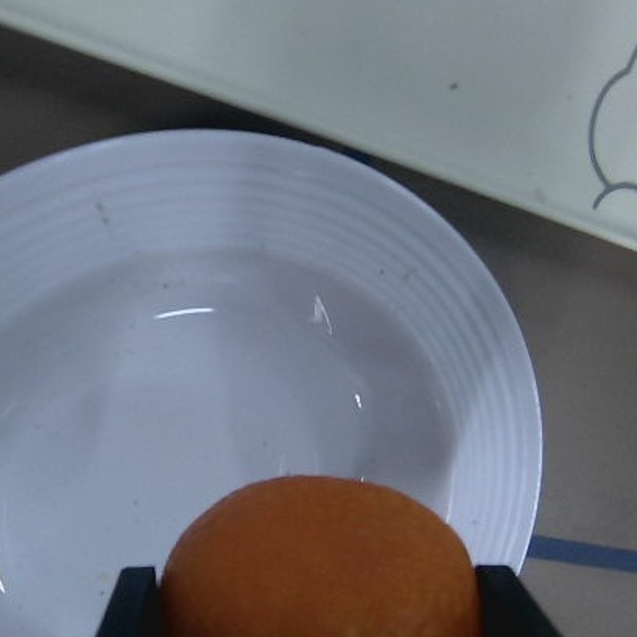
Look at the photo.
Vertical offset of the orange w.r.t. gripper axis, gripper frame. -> Roughly 15 millimeters up.
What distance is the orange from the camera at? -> It's roughly 131 millimeters from the lens.
